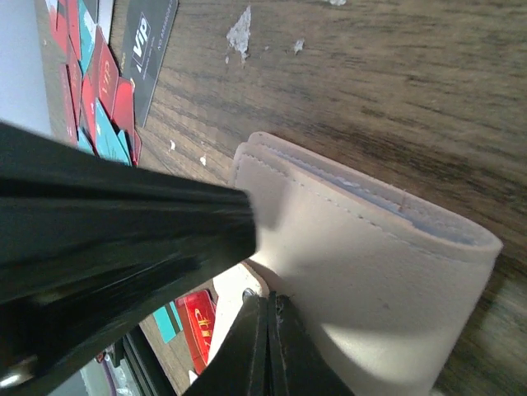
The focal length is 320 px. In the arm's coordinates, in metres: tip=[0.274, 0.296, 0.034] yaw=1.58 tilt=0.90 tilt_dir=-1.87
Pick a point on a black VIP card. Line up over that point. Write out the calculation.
Black VIP card: at (148, 41)
Going straight down, the gripper lands at: (316, 291)
Gap right in the picture: about -0.122 m
Gap up in the picture: about 0.103 m
Picture right, in the arm's axes = (cos(yaw), sin(yaw)) = (cos(1.58), sin(1.58)) = (-0.009, 1.000)
Picture up, in the arm's axes = (-sin(yaw), cos(yaw)) = (-1.000, -0.009)
Move = gap right * picture right + gap up * picture up = -0.122 * (-0.009, 1.000) + 0.103 * (-1.000, -0.009) = (-0.102, -0.123) m
New position = tip + move = (0.274, 0.296) + (-0.102, -0.123) = (0.172, 0.173) m
Length of the move = sqrt((-0.102)^2 + (-0.123)^2) = 0.160 m
Lined up before the move (within 0.02 m)? 0.160 >= 0.02, so no
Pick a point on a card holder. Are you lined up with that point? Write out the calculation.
Card holder: at (370, 280)
Going straight down, the gripper lands at: (316, 291)
Gap right in the picture: about 0.027 m
Gap up in the picture: about 0.018 m
Picture right, in the arm's axes = (cos(yaw), sin(yaw)) = (cos(1.58), sin(1.58)) = (-0.009, 1.000)
Picture up, in the arm's axes = (-sin(yaw), cos(yaw)) = (-1.000, -0.009)
Move = gap right * picture right + gap up * picture up = 0.027 * (-0.009, 1.000) + 0.018 * (-1.000, -0.009) = (-0.018, 0.027) m
New position = tip + move = (0.274, 0.296) + (-0.018, 0.027) = (0.256, 0.323) m
Length of the move = sqrt((-0.018)^2 + 0.027^2) = 0.032 m
Lined up (within 0.02 m)? 0.032 >= 0.02, so no
